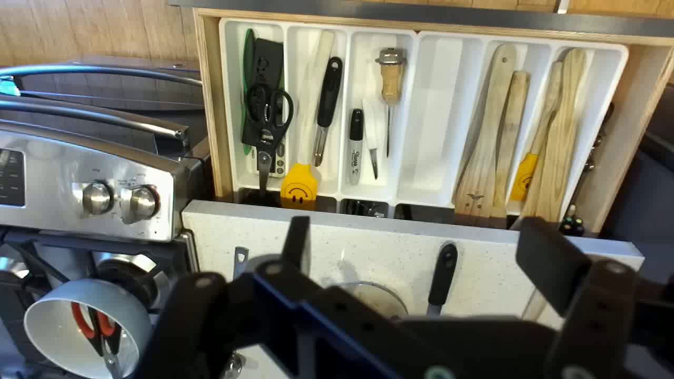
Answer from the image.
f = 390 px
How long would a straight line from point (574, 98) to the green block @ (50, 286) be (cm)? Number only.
Not in the image.
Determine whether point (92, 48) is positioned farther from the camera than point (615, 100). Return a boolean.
True
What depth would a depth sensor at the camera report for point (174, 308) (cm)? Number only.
9.7
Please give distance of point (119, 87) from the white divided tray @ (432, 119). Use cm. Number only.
86.3
